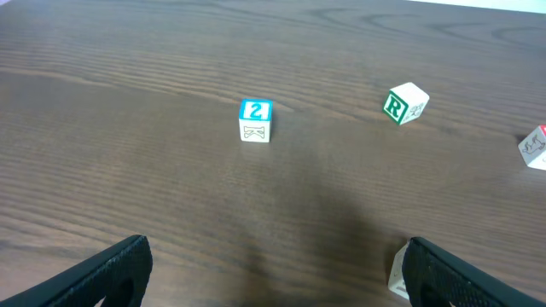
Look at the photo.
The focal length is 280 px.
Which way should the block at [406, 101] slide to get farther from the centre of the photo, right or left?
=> Right.
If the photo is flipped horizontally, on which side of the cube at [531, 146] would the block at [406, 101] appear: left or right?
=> Right.
